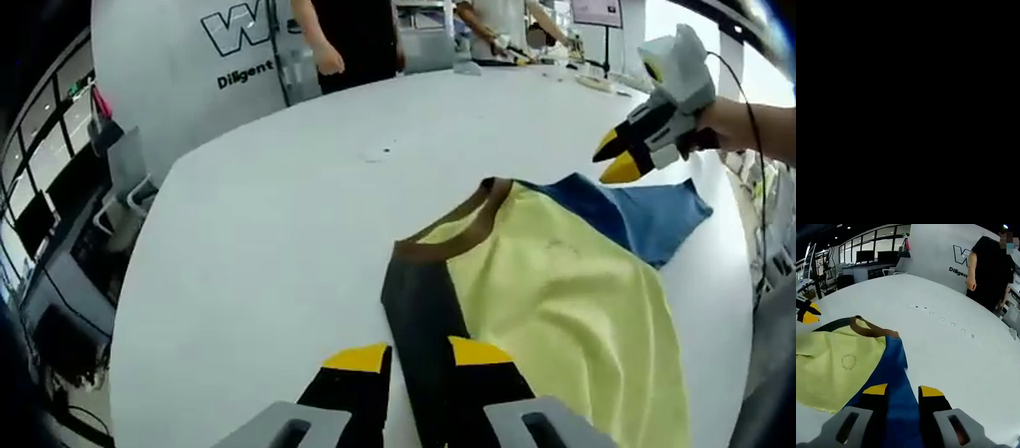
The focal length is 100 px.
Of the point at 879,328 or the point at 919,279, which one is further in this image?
the point at 919,279

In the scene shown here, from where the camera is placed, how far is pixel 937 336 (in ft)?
0.842

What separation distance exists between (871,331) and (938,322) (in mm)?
206

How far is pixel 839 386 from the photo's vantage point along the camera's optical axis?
124mm

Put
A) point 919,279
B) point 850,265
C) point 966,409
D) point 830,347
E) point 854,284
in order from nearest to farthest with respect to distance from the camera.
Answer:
1. point 966,409
2. point 830,347
3. point 854,284
4. point 919,279
5. point 850,265

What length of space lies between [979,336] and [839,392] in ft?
1.418

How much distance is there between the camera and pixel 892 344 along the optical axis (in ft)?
0.637

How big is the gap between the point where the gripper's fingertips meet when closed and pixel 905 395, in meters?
0.036

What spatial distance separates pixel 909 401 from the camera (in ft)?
0.436

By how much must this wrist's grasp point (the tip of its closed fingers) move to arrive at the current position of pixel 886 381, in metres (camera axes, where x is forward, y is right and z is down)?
(0.021, -0.038, 0.014)

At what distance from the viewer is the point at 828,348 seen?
16.6 centimetres

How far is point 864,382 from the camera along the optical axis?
0.141 m

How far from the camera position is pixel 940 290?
0.598 meters

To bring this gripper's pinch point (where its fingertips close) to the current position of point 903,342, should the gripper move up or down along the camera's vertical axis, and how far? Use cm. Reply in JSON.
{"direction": "up", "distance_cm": 4.6}

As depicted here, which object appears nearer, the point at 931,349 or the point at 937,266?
the point at 931,349

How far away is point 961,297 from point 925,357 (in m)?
0.632

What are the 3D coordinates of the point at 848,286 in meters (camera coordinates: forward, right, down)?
(0.481, -0.366, -0.317)

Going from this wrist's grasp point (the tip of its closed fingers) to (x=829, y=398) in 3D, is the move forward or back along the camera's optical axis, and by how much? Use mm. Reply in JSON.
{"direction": "back", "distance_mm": 23}

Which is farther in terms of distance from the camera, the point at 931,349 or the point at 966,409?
the point at 931,349

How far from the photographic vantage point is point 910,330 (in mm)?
257

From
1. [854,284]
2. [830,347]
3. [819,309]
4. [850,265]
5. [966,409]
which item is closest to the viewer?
[966,409]

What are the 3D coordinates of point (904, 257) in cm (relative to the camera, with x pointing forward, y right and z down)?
(164.4, -5.1, -170.3)

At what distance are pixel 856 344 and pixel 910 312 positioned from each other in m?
0.200

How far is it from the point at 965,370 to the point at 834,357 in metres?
0.289

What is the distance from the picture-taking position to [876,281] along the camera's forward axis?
561mm

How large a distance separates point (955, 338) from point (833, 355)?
1.034ft

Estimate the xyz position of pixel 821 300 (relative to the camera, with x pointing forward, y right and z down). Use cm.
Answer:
(34.9, -46.2, -20.3)
